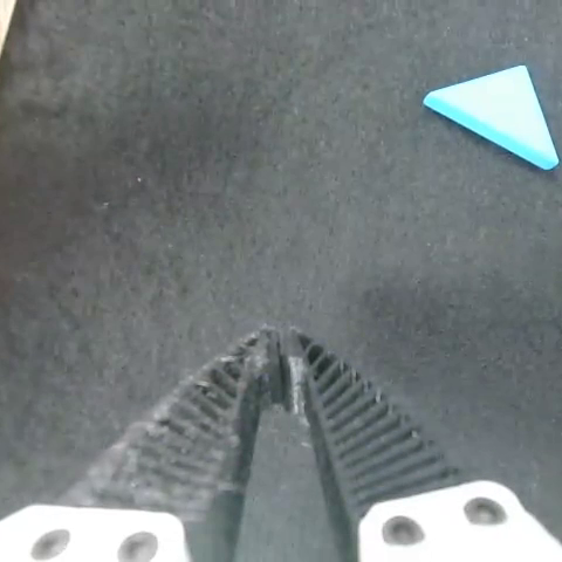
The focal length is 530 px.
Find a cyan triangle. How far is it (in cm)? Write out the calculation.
Location: (499, 110)
Edges: (487, 138), (526, 66)
Apparent size = sqrt((526 - 487)^2 + (138 - 66)^2) = 82 px
Actual size: about 2.6 cm
Distance = focal length * actual size / apparent size = 530 * 2.6 / 82 = 16.8 cm
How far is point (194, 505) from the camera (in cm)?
7.9
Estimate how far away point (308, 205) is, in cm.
17.5
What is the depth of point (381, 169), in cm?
17.8
